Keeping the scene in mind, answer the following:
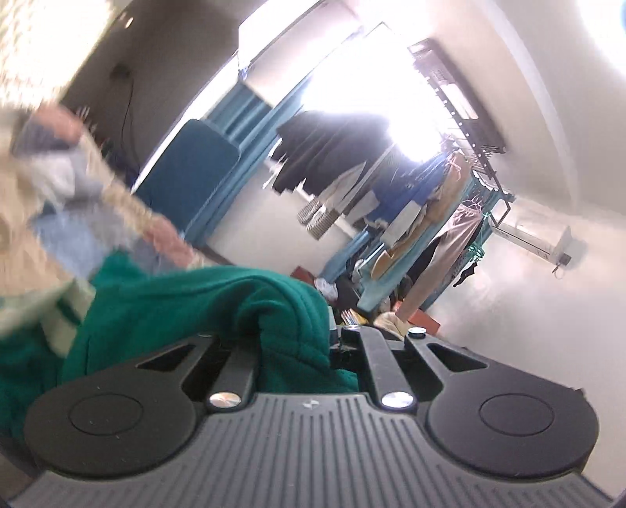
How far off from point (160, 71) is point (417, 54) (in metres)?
1.69

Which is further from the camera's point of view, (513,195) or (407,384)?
(513,195)

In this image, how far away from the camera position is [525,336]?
1.78 metres

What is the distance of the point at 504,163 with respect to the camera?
2181 millimetres

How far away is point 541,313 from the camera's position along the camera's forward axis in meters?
1.77

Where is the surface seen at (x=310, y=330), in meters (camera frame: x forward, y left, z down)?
(0.096, 0.001, 0.027)

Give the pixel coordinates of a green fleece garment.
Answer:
[188,305]

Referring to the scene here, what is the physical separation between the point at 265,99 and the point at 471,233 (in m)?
1.87

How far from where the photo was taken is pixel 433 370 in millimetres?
70

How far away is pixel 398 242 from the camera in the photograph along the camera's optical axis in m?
1.84

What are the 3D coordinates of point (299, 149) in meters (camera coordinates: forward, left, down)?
(1.597, 0.072, -0.560)

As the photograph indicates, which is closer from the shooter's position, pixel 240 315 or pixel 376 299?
pixel 240 315

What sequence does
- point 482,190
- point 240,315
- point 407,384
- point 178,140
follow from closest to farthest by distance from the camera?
point 407,384 < point 240,315 < point 178,140 < point 482,190

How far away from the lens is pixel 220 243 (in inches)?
97.86

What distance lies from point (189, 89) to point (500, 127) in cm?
219.9

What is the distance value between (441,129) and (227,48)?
5.845ft

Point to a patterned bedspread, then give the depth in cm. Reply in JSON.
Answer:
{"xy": [129, 203], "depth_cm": 87.3}

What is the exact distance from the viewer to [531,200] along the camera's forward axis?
2.22 meters

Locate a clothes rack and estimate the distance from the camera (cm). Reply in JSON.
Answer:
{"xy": [430, 219], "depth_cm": 185.4}

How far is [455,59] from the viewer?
61.48 inches
